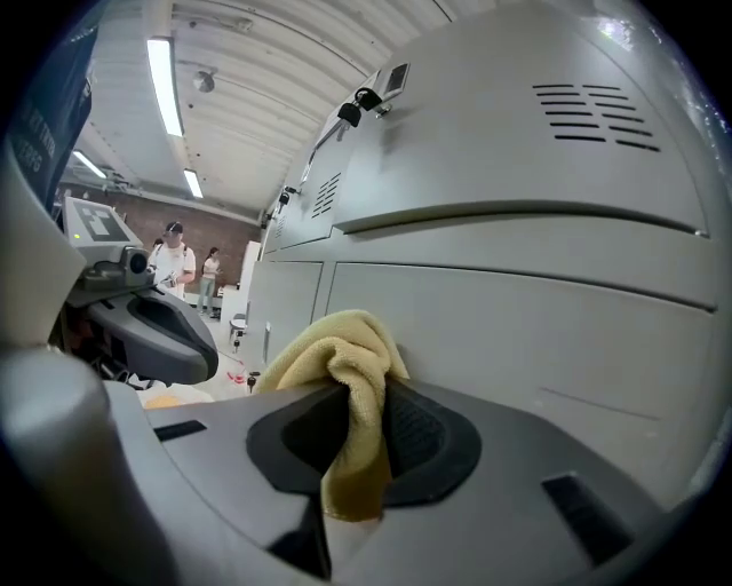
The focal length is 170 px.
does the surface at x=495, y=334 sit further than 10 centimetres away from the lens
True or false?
False.
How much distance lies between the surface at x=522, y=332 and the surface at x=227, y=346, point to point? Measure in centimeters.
335.4 centimetres.
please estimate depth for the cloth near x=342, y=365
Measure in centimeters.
9.4 centimetres.
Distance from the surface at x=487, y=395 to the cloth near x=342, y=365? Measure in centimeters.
7.7 centimetres.
